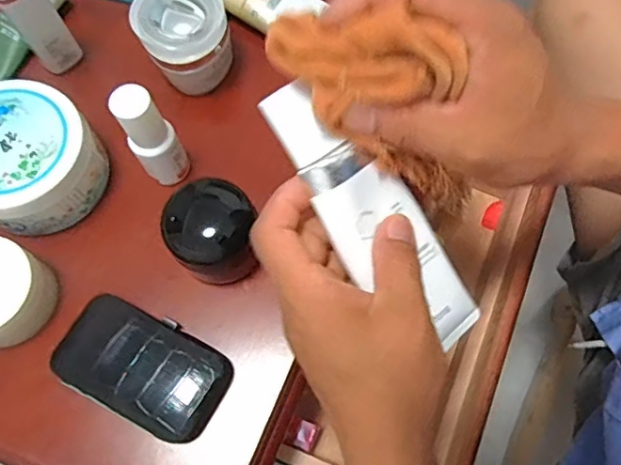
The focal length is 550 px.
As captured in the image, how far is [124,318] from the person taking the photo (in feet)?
1.237

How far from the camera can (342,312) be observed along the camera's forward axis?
256 mm

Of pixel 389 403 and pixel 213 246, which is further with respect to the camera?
pixel 213 246

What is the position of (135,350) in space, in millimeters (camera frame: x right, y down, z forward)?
(-112, 77, 370)

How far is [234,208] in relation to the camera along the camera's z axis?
378 millimetres

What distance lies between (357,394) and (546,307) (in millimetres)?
670

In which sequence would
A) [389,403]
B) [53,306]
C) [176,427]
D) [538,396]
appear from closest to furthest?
[389,403] → [176,427] → [53,306] → [538,396]

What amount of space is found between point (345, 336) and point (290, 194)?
0.081 m

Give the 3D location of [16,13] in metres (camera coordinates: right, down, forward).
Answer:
(-0.210, -0.157, 0.415)

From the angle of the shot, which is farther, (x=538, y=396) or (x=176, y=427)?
(x=538, y=396)

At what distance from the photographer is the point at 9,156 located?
0.376 metres

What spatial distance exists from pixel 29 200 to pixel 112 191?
0.067m

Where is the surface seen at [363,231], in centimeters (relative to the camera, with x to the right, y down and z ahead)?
(2.8, 0.0, 28.9)

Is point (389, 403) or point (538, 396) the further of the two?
point (538, 396)

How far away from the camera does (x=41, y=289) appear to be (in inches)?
14.99

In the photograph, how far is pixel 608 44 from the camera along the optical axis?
474mm

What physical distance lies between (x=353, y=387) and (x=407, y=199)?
0.109m

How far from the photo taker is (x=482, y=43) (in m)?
0.238

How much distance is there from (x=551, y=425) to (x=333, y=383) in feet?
2.111

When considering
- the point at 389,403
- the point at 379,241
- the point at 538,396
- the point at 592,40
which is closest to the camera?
the point at 389,403

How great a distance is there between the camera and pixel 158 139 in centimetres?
37.8

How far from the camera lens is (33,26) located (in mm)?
421

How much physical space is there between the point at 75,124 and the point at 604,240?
0.478 m
